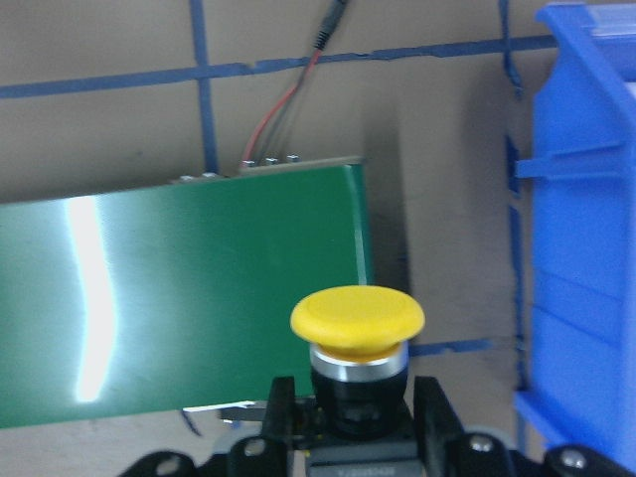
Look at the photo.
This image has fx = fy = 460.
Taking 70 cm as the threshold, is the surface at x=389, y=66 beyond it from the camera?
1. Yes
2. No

2. No

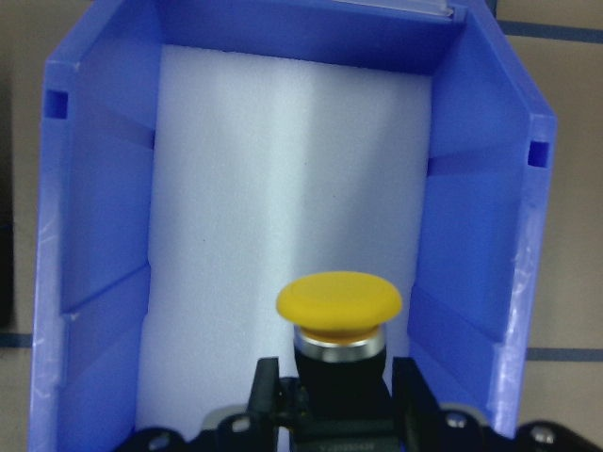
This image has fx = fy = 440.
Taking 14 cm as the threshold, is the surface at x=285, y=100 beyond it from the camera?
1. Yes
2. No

1. Yes

